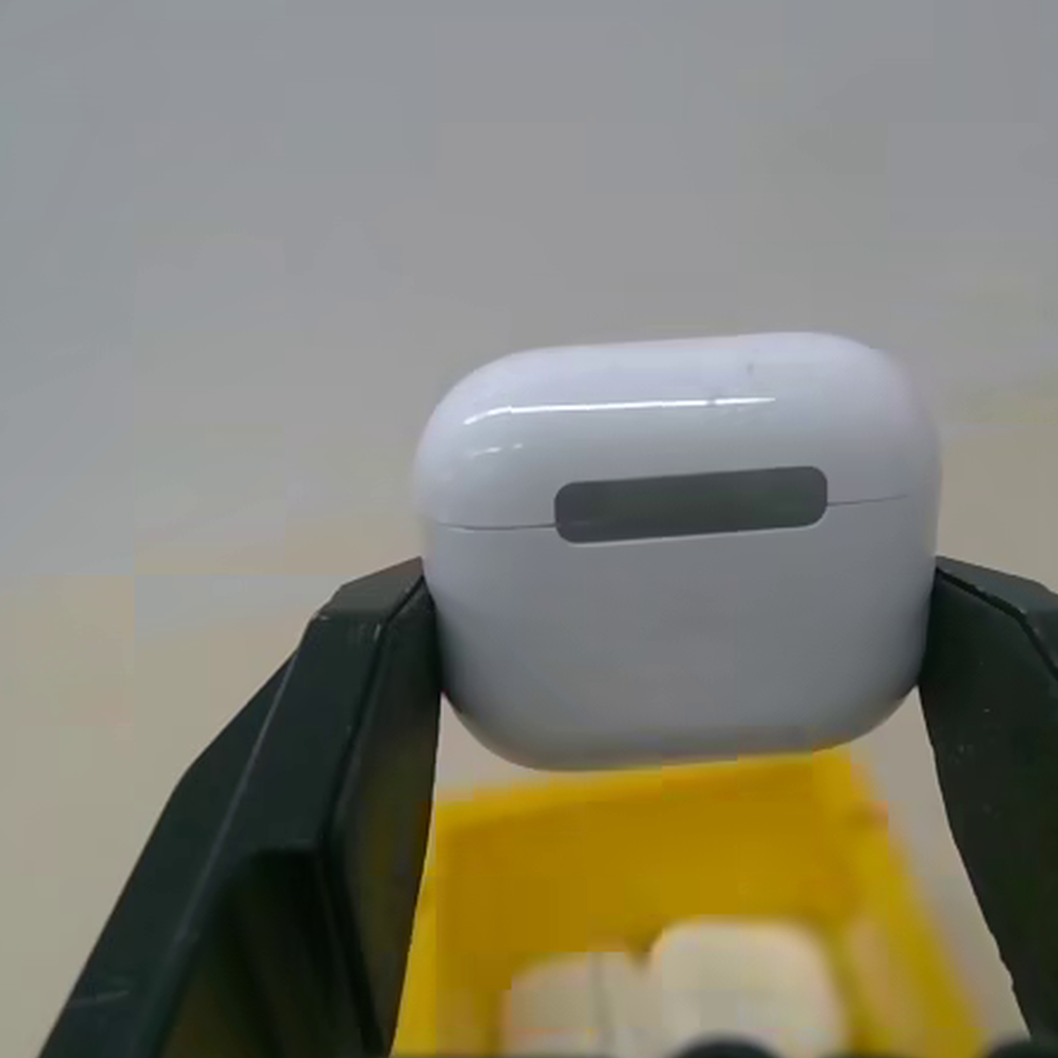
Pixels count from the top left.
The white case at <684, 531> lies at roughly 8 cm from the camera.
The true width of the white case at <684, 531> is 5 cm.
